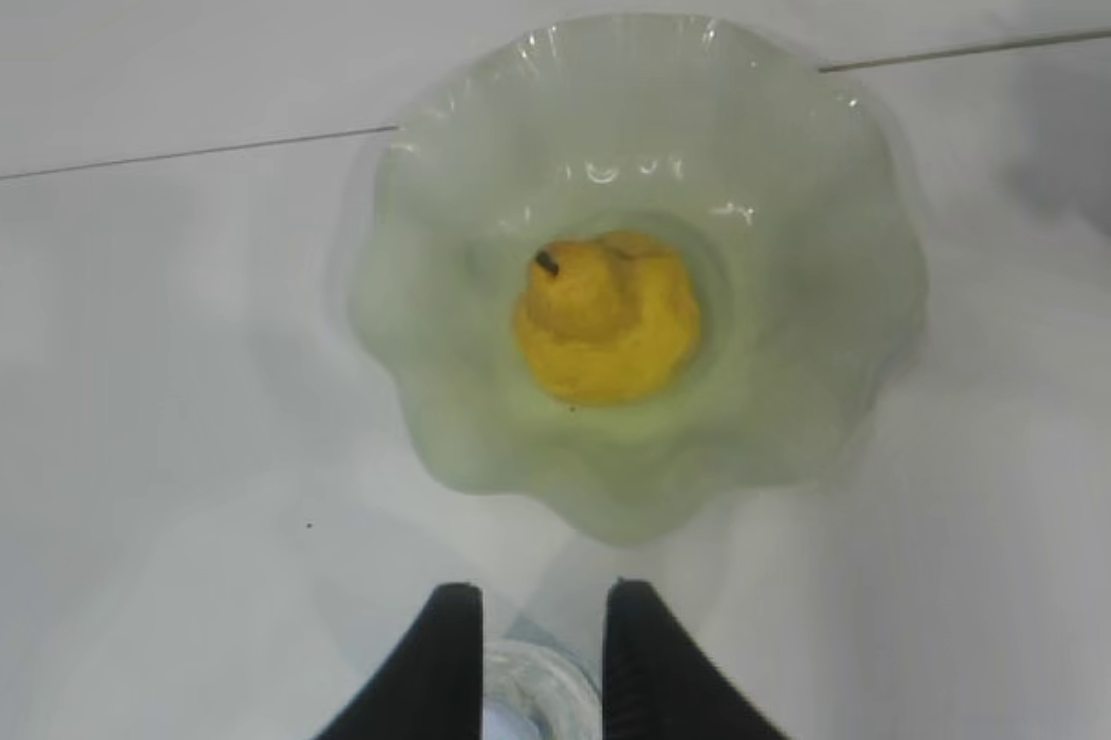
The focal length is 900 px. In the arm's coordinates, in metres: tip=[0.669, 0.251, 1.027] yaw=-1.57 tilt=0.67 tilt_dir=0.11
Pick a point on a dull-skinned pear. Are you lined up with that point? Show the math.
Dull-skinned pear: pixel (610, 314)
Going straight down, the gripper lands at: (579, 669)
Gap right in the picture ~ 0.012 m
Gap up in the picture ~ 0.122 m
Picture right, in the arm's axes = (cos(yaw), sin(yaw)) = (cos(-1.57), sin(-1.57)) = (0.001, -1.000)
Picture up, in the arm's axes = (-sin(yaw), cos(yaw)) = (1.000, 0.001)
Move = gap right * picture right + gap up * picture up = 0.012 * (0.001, -1.000) + 0.122 * (1.000, 0.001) = (0.122, -0.012) m
Goal = tip + move = (0.669, 0.251) + (0.122, -0.012) = (0.791, 0.239) m
Distance to move = sqrt(0.122**2 + (-0.012)**2) = 0.123 m
Lined up (within 0.02 m)? 0.123 >= 0.02, so no
